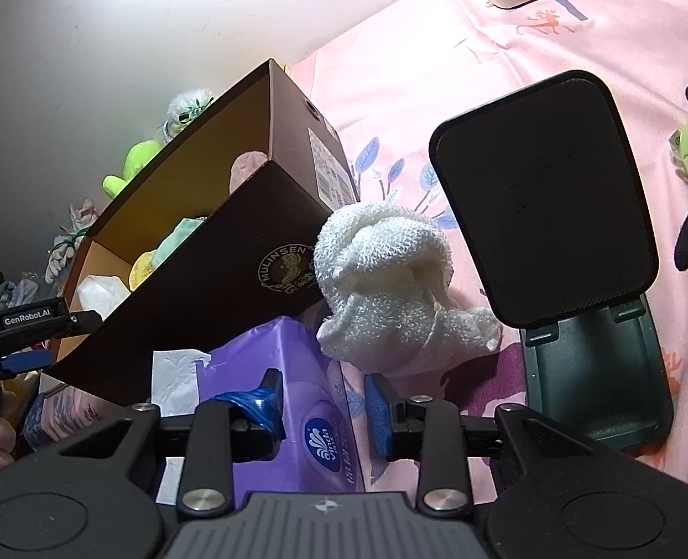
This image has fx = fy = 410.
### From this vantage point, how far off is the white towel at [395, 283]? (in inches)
About 7.5 in.

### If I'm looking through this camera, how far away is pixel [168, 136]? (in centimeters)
About 64.1 cm.

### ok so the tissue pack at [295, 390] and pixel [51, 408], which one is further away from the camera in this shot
Pixel [51, 408].

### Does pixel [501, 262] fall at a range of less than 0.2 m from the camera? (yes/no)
Yes.

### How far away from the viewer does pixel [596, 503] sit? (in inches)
About 1.9 in.

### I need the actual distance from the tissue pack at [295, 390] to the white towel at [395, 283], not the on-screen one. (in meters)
About 0.074 m.

